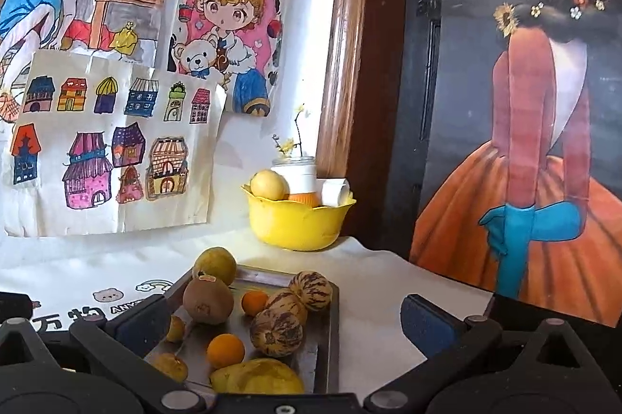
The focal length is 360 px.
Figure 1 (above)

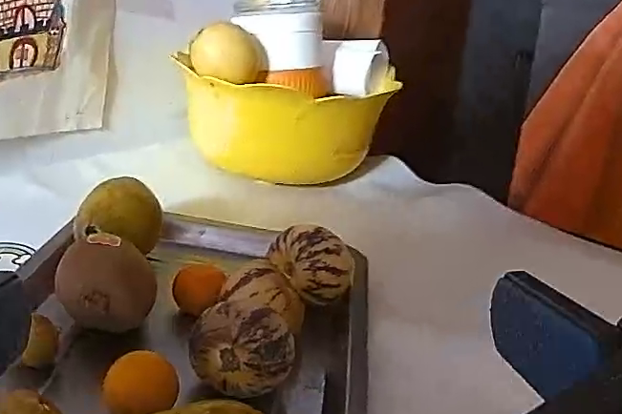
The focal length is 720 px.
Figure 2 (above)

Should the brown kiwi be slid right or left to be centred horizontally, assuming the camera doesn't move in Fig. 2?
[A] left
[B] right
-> B
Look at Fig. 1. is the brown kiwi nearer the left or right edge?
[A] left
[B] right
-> A
